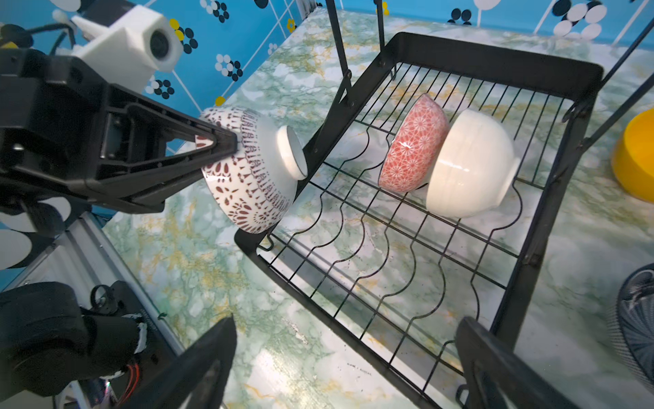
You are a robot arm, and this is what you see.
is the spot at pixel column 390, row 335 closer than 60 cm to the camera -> yes
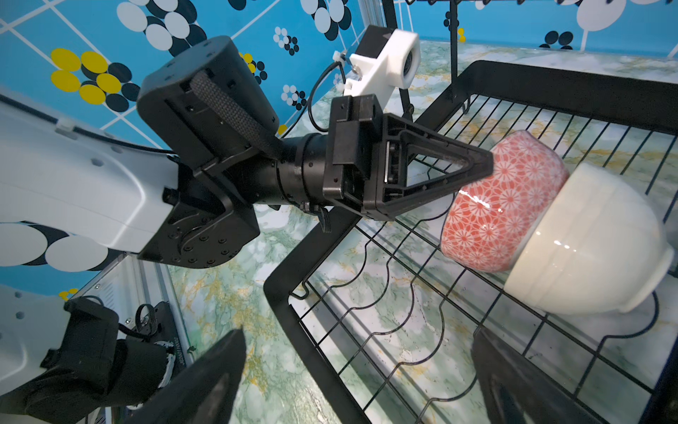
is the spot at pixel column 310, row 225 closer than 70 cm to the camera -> yes
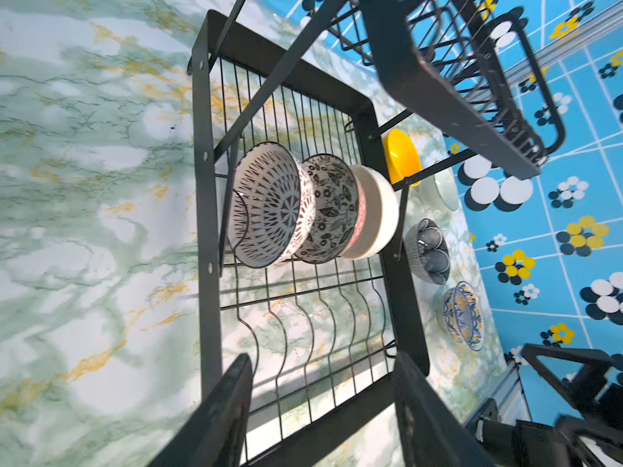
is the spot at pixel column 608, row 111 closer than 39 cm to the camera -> no
